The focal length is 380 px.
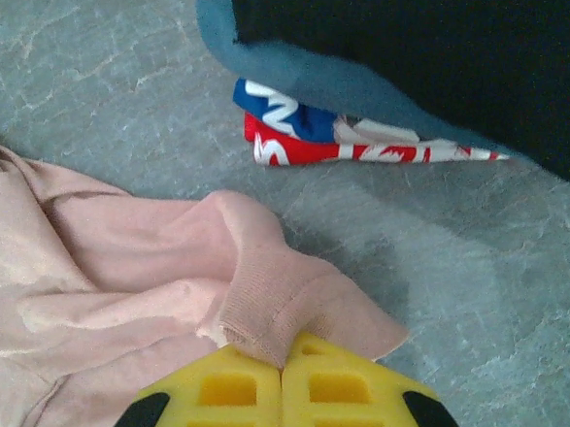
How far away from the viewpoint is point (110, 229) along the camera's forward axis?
30.4 centimetres

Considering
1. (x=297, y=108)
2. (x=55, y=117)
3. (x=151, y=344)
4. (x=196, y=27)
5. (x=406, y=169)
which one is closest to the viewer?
(x=297, y=108)

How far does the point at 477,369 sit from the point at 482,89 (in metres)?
0.201

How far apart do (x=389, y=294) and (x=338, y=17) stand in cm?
19.2

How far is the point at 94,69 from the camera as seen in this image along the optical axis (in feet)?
1.143

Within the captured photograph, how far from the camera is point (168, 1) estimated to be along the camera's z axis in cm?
33.9

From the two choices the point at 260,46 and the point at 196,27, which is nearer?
the point at 260,46

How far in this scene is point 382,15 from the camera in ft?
0.419

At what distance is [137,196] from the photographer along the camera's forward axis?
323mm

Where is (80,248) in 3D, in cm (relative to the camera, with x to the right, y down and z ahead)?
(-16.8, 2.9, 31.0)

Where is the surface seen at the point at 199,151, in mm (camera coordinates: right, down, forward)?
(-71, -51, 314)

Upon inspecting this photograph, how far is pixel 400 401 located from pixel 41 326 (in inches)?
13.31

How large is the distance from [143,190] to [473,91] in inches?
10.62

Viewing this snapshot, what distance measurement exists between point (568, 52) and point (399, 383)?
108 millimetres

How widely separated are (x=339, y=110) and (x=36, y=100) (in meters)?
0.318

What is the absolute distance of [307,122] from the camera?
250 millimetres

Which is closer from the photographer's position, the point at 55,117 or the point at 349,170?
the point at 349,170

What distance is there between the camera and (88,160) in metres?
0.338

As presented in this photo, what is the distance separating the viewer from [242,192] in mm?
300

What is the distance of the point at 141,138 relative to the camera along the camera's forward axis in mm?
329

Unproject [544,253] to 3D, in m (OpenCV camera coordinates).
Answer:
(0.171, 0.027, 0.249)

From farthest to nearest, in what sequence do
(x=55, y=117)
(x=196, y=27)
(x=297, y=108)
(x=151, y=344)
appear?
1. (x=55, y=117)
2. (x=196, y=27)
3. (x=151, y=344)
4. (x=297, y=108)
